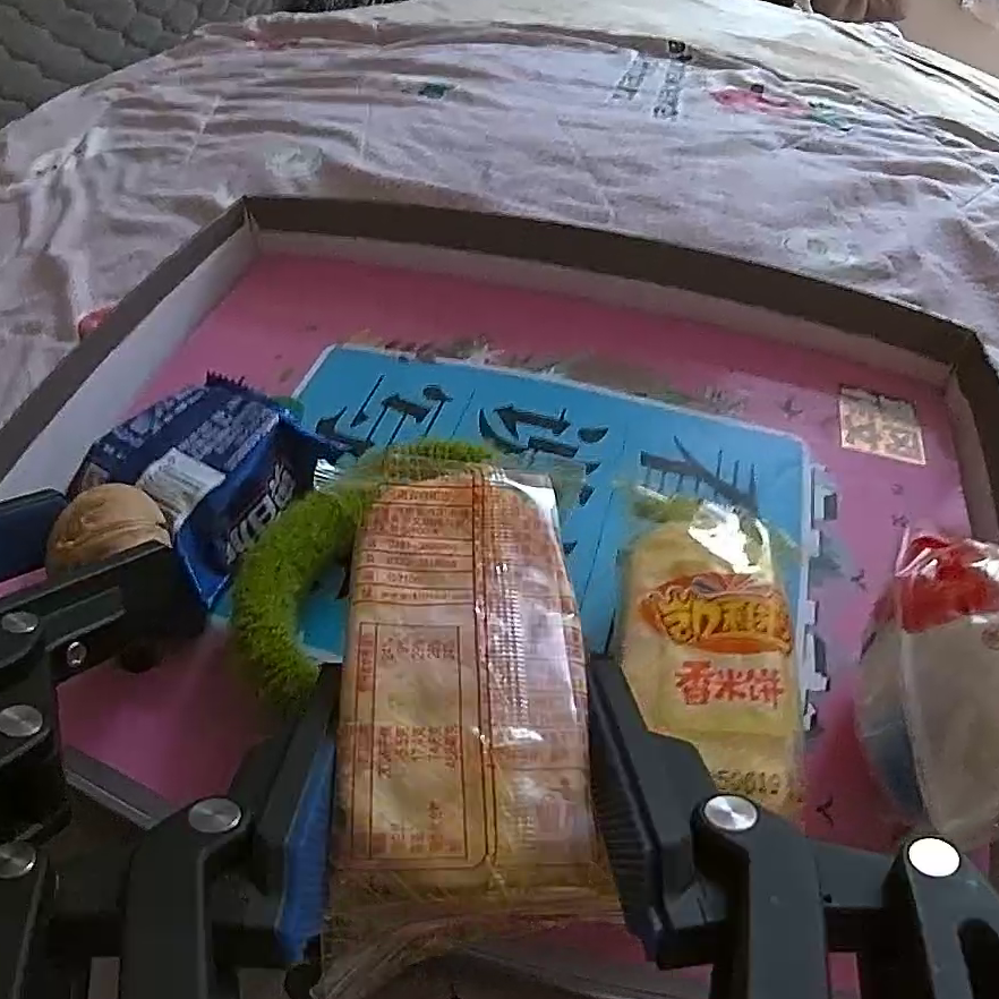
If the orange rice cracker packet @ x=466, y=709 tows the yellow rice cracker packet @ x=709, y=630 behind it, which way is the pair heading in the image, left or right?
left
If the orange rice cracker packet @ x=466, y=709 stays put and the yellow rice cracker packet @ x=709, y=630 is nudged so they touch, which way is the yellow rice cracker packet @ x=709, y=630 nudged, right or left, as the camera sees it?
left
